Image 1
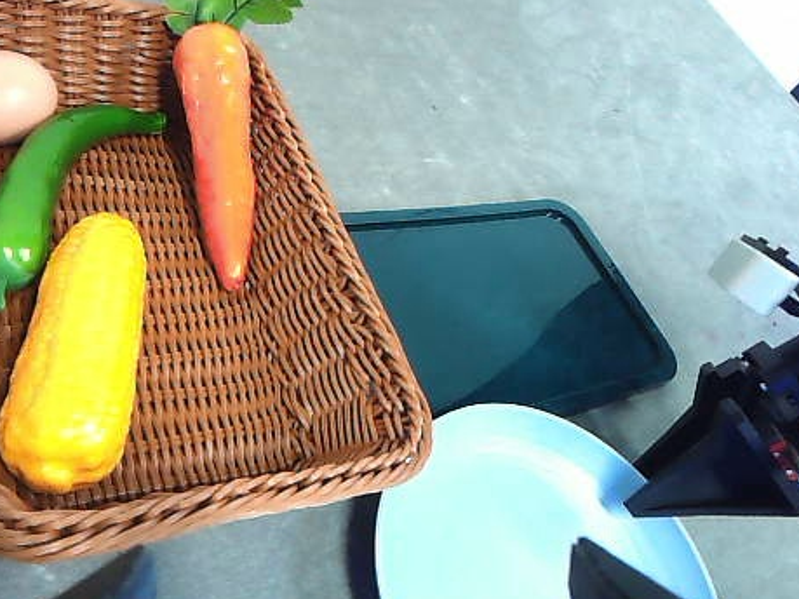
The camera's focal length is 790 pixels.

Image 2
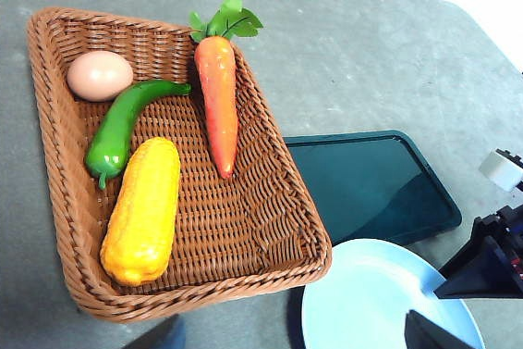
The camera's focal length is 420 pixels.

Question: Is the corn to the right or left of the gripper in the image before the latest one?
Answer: left

